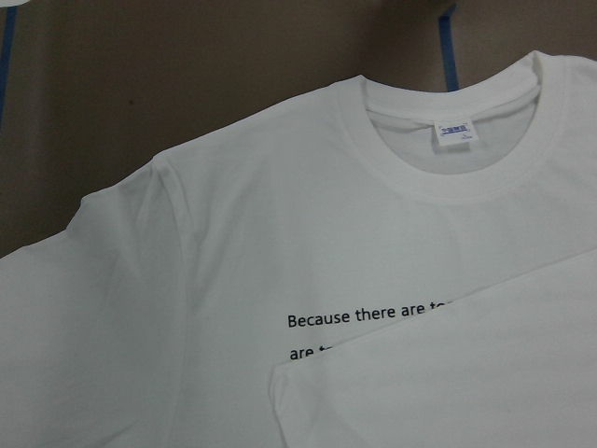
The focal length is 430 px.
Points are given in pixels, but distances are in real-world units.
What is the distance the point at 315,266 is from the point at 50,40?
1.061ft

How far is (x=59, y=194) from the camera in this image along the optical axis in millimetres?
357

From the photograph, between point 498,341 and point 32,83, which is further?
point 32,83

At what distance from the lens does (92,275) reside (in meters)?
0.336

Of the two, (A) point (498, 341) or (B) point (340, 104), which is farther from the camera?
(B) point (340, 104)

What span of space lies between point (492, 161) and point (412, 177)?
0.215ft

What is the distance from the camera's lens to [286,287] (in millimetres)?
327

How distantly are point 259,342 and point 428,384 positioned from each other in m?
0.123

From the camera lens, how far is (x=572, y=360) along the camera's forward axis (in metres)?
0.302

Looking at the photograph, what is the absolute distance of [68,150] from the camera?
0.367m

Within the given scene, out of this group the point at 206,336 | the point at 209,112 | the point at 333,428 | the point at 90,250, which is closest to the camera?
the point at 333,428

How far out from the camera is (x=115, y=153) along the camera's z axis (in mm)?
364

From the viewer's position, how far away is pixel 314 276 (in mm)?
328

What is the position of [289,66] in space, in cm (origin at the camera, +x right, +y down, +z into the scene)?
(-0.9, -13.7, 37.9)

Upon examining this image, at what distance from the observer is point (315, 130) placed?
360mm

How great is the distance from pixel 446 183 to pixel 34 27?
40.1cm

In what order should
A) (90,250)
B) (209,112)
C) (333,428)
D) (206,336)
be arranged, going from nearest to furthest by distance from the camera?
(333,428) < (206,336) < (90,250) < (209,112)

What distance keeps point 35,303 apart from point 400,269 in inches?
11.09

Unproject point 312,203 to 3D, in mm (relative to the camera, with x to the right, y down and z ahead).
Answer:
(11, -16, 344)

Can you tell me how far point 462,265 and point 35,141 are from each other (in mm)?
367

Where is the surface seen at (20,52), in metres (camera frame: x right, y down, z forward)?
(-0.258, -0.157, 0.397)

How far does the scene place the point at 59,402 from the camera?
31.2 cm

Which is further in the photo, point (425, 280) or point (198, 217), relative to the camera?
point (198, 217)
